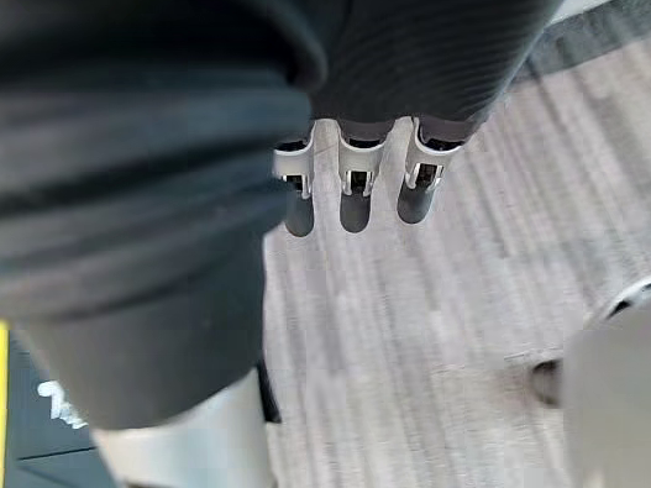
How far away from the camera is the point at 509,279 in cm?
55.0

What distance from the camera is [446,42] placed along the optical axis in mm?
67

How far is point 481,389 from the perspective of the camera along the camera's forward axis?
1.763 ft

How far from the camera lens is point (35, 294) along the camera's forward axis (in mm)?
46

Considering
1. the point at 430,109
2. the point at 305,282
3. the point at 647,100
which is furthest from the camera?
the point at 305,282

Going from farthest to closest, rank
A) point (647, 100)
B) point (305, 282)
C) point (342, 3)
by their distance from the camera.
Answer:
1. point (305, 282)
2. point (647, 100)
3. point (342, 3)

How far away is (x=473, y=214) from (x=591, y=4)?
31.3 centimetres

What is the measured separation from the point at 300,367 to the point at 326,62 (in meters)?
0.670

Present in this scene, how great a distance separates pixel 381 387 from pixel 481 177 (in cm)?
37.8

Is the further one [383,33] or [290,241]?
[290,241]

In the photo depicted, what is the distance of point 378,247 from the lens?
2.168 ft

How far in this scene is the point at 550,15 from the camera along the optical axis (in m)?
0.067

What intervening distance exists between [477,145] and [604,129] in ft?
0.570

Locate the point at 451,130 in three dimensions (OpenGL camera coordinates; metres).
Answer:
(0.038, 0.034, -0.111)

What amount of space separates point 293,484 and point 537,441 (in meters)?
0.398

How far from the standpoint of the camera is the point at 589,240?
514 millimetres

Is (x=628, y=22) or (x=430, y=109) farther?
(x=628, y=22)

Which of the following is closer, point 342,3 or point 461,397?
point 342,3

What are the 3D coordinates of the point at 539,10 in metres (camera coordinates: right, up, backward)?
(0.037, 0.040, -0.063)

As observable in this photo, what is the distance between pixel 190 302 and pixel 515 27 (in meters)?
0.072

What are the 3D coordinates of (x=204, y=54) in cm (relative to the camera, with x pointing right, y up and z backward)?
(-1.5, 2.3, -4.6)

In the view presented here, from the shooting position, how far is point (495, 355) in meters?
0.538

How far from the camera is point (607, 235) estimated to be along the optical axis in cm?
50.5
